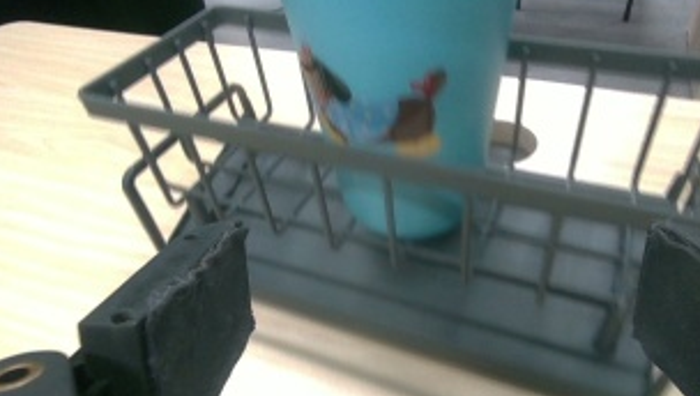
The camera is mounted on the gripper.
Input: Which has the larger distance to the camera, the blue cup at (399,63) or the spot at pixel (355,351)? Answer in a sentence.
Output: In terms of distance to the camera, between the blue cup at (399,63) and the spot at pixel (355,351) the larger belongs to the spot at pixel (355,351).
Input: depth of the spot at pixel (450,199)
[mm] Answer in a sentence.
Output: From the lens, the spot at pixel (450,199) is about 194 mm away.
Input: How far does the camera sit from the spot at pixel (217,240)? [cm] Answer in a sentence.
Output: Relative to the camera, the spot at pixel (217,240) sits at a depth of 8.8 cm.
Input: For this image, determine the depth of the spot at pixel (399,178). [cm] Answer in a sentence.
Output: The distance from the camera to the spot at pixel (399,178) is 15.4 cm.
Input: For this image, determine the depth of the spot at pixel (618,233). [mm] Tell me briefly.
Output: The depth of the spot at pixel (618,233) is 209 mm.
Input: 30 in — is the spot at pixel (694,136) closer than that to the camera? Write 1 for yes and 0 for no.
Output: 1
